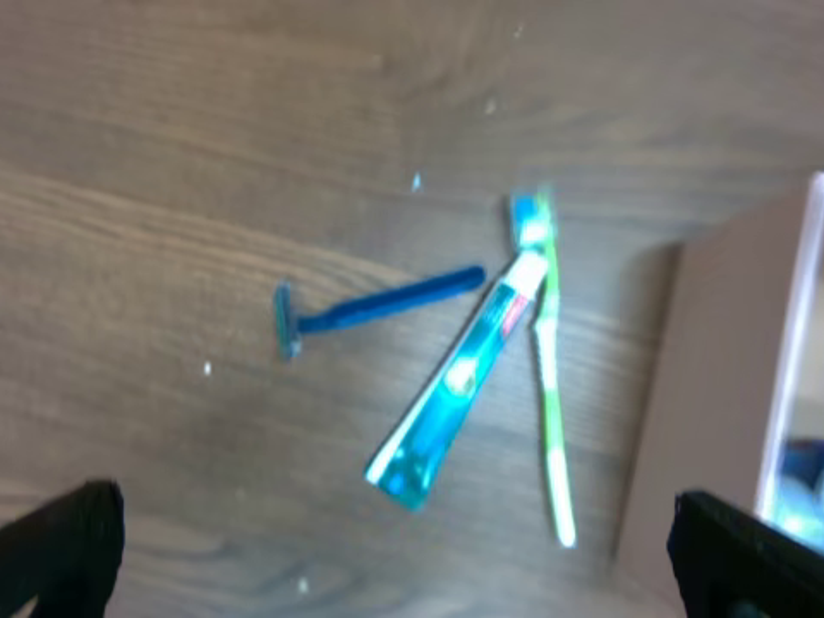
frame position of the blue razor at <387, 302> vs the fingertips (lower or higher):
Higher
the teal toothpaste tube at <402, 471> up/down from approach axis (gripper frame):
Down 5.1 inches
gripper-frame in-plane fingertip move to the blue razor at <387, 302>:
Left 0.3 inches; down 2.2 inches
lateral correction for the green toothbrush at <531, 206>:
Right 2.8 inches
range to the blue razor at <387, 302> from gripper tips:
8.3 inches
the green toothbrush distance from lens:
12.1 inches
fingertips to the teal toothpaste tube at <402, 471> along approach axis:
6.0 inches
